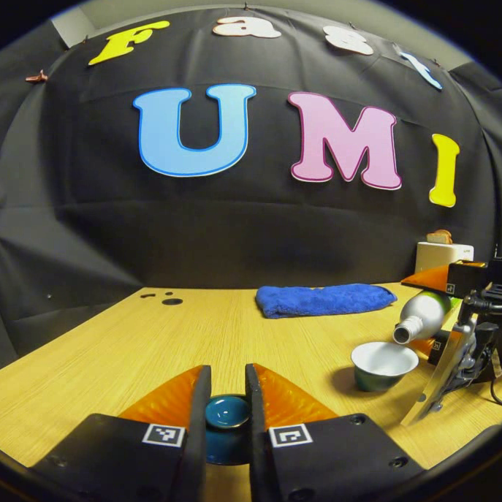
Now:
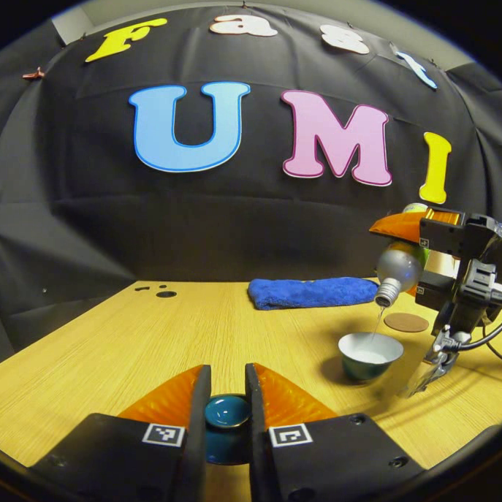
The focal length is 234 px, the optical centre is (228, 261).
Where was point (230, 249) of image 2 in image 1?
[238, 255]
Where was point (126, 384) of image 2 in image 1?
[128, 395]
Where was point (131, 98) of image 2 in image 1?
[136, 101]
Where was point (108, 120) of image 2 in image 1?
[113, 123]
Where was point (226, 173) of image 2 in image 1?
[234, 177]
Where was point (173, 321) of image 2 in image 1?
[179, 329]
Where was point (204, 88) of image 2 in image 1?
[209, 90]
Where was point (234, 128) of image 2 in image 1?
[240, 131]
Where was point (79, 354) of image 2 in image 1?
[81, 362]
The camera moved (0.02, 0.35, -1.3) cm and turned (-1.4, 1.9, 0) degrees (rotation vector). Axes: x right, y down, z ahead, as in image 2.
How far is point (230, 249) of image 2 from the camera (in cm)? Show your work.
Match in image 1: (238, 255)
Lens distortion: small
Corrected for the turn = (238, 255) rotated by (1.4, -1.9, 0) degrees = (230, 249)
Disparity in x = 230 - 230 = 0 px, too small to triangulate
Depth by eye ≈ 66.7 cm
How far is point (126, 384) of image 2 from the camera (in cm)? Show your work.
Match in image 1: (128, 395)
Lens distortion: too large to triangulate
Depth by eye ≈ 21.8 cm
